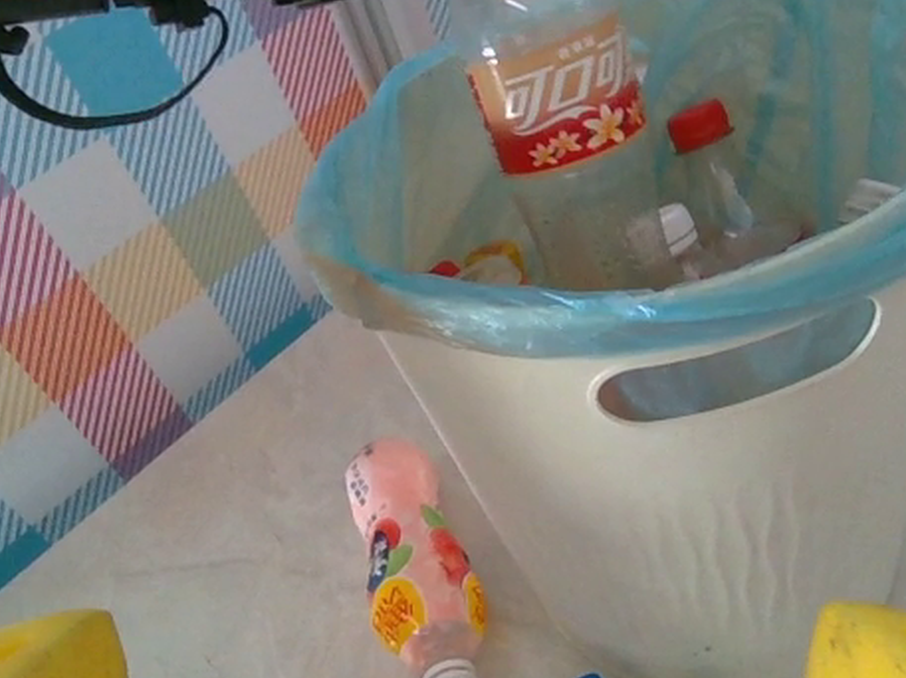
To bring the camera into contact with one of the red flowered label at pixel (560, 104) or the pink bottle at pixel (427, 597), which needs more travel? the pink bottle
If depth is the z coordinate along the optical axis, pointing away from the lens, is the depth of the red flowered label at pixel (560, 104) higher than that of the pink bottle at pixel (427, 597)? no
